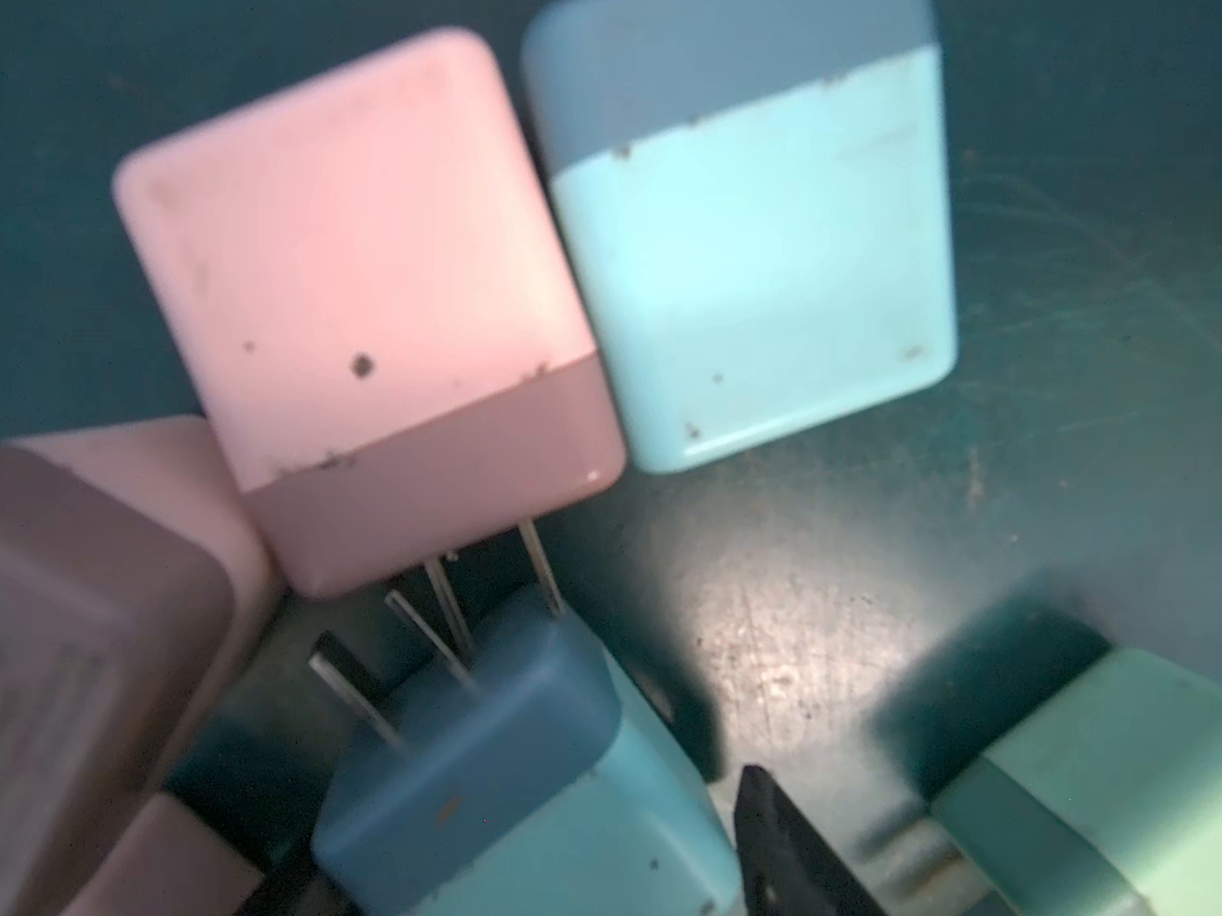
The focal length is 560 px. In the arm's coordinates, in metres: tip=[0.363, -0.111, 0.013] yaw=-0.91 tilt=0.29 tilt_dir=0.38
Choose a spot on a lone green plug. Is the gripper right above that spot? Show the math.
Lone green plug: at (1157, 790)
Going straight down, the gripper lands at: (560, 764)
Offset right in the image ≈ 0.087 m
Offset up in the image ≈ 0.004 m
Image right, in the arm's axes = (cos(yaw), sin(yaw)) = (cos(-0.91), sin(-0.91)) = (0.614, -0.790)
Image up, in the arm's axes = (-sin(yaw), cos(yaw)) = (0.790, 0.614)
Move = offset right × image right + offset up × image up = 0.087 × (0.614, -0.790) + 0.004 × (0.790, 0.614) = (0.057, -0.066) m
Goal = tip + move = (0.363, -0.111) + (0.057, -0.066) = (0.420, -0.177) m
Length of the move = √(0.057² + (-0.066)²) = 0.087 m
Lined up (within 0.02 m)? 0.087 ≥ 0.02, so no
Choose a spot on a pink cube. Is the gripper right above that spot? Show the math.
Pink cube: at (364, 286)
Going straight down, the gripper lands at: (560, 764)
Offset right in the image ≈ -0.022 m
Offset up in the image ≈ 0.071 m
Image right, in the arm's axes = (cos(yaw), sin(yaw)) = (cos(-0.91), sin(-0.91)) = (0.614, -0.790)
Image up, in the arm's axes = (-sin(yaw), cos(yaw)) = (0.790, 0.614)
Move = offset right × image right + offset up × image up = -0.022 × (0.614, -0.790) + 0.071 × (0.790, 0.614) = (0.043, 0.061) m
Goal = tip + move = (0.363, -0.111) + (0.043, 0.061) = (0.406, -0.050) m
Length of the move = √(0.043² + 0.061²) = 0.075 m
Lined up (within 0.02 m)? 0.075 ≥ 0.02, so no
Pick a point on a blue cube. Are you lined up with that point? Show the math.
Blue cube: at (755, 261)
Going straight down, the gripper lands at: (560, 764)
Offset right in the image ≈ 0.019 m
Offset up in the image ≈ 0.074 m
Image right, in the arm's axes = (cos(yaw), sin(yaw)) = (cos(-0.91), sin(-0.91)) = (0.614, -0.790)
Image up, in the arm's axes = (-sin(yaw), cos(yaw)) = (0.790, 0.614)
Move = offset right × image right + offset up × image up = 0.019 × (0.614, -0.790) + 0.074 × (0.790, 0.614) = (0.070, 0.030) m
Goal = tip + move = (0.363, -0.111) + (0.070, 0.030) = (0.433, -0.081) m
Length of the move = √(0.070² + 0.030²) = 0.076 m
Lined up (within 0.02 m)? 0.076 ≥ 0.02, so no
